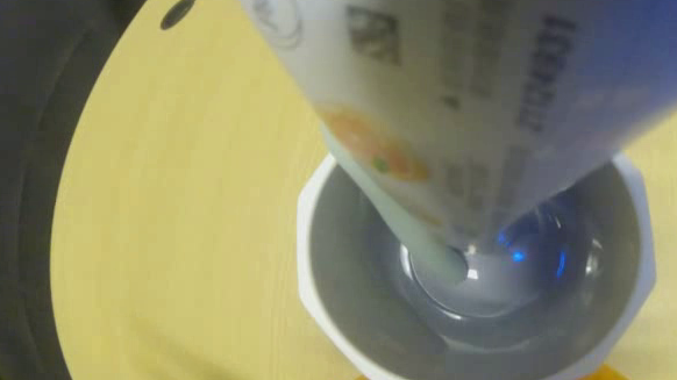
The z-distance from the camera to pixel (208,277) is 0.240m.
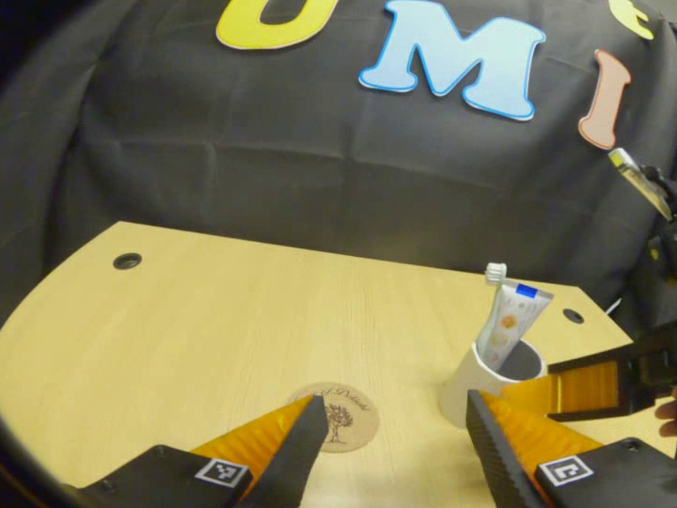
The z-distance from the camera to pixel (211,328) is 0.378m.
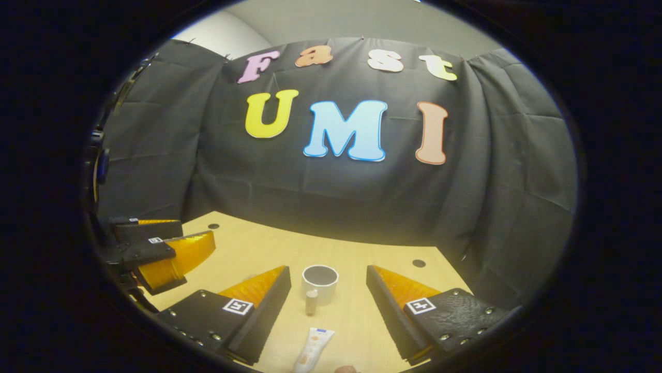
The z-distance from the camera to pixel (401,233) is 0.659m.
